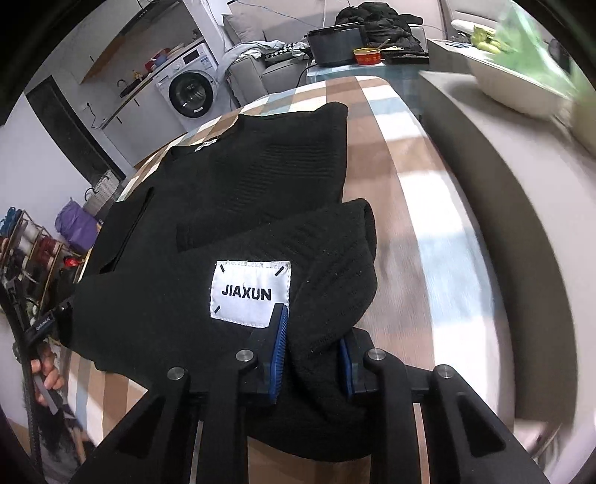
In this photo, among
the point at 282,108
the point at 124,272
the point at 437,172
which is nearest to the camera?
the point at 437,172

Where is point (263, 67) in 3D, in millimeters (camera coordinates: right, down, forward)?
(-340, -1469, 1274)

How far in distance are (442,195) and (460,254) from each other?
56 mm

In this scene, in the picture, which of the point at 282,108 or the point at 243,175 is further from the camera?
the point at 282,108

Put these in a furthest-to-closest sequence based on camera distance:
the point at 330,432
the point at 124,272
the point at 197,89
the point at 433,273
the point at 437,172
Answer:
the point at 197,89 → the point at 124,272 → the point at 437,172 → the point at 433,273 → the point at 330,432

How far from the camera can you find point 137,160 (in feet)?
7.56

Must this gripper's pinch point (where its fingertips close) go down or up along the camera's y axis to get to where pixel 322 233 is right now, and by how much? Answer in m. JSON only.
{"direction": "up", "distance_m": 0.051}

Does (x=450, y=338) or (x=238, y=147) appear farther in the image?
(x=238, y=147)

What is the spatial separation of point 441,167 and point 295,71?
1.65 meters

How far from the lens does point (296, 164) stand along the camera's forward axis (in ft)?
0.72

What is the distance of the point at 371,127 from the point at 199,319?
271 mm

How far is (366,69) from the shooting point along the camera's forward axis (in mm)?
691

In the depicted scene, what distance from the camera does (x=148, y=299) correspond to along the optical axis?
190 mm

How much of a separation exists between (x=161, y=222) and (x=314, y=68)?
1112mm

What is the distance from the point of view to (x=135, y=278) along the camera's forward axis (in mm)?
219

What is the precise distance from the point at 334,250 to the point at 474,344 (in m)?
0.10

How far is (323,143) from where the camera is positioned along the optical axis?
22.4 cm

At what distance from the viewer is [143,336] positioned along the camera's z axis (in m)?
0.17

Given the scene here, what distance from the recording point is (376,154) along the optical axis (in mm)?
202

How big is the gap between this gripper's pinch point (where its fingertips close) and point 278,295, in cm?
2.4

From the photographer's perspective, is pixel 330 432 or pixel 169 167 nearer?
pixel 330 432

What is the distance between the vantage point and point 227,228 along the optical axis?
20.0cm

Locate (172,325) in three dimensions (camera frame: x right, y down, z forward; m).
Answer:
(-0.115, 0.059, 0.162)

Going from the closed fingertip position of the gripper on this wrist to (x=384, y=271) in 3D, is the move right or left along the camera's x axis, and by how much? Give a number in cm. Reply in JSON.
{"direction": "right", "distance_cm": 4.9}

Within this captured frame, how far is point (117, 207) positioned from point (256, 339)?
505 millimetres

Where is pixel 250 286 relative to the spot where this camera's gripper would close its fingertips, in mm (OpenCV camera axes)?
(-39, -16, 20)

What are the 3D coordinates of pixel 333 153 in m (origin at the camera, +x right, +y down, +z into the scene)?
(0.026, -0.101, 0.206)
